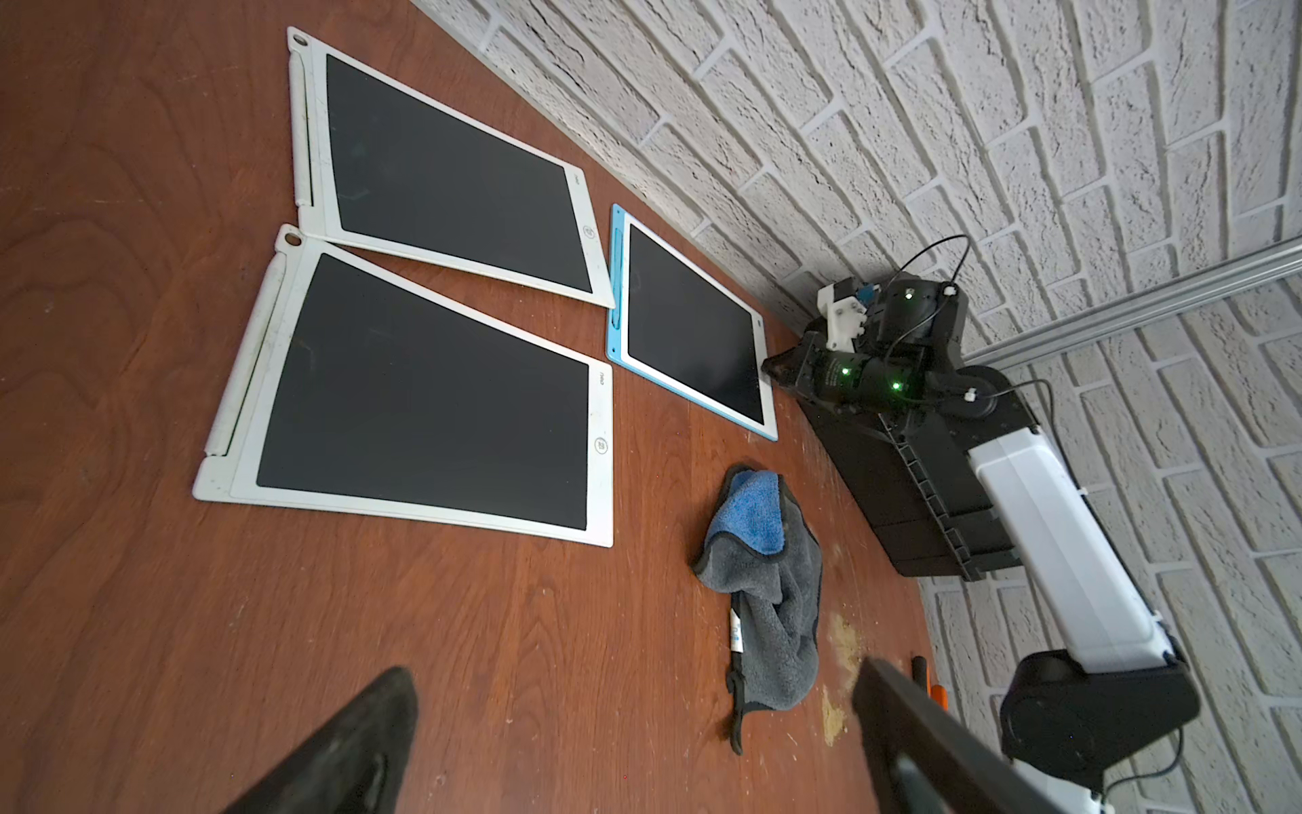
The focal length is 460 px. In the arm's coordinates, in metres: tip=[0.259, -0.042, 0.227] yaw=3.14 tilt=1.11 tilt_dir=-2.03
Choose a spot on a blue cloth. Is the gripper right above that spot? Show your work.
Blue cloth: at (748, 515)
Going straight down, the gripper lands at: (366, 671)
Gap right in the picture ≈ 0.300 m
Gap up in the picture ≈ 0.123 m
Picture right, in the arm's axes = (cos(yaw), sin(yaw)) = (cos(3.14), sin(3.14)) = (-1.000, 0.002)
Picture up, in the arm's axes = (-sin(yaw), cos(yaw)) = (-0.002, -1.000)
Move = gap right · picture right + gap up · picture up = 0.300 · (-1.000, 0.002) + 0.123 · (-0.002, -1.000) = (-0.300, -0.122) m
New position = tip + move = (0.259, -0.042) + (-0.300, -0.122) = (-0.041, -0.164) m
Length of the move = √((-0.300)² + (-0.122)²) = 0.324 m
Lined up (within 0.02 m)? 0.324 ≥ 0.02, so no
